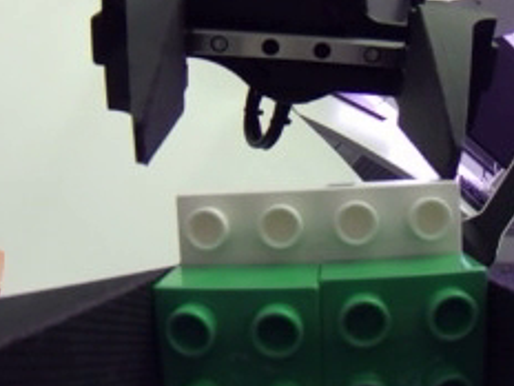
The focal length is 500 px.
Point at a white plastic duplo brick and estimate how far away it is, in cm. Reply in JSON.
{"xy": [326, 227], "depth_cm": 11.3}
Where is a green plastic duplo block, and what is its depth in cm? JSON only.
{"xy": [253, 360], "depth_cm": 9.6}
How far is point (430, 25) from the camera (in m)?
0.160
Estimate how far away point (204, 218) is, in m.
0.114
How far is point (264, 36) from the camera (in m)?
0.184
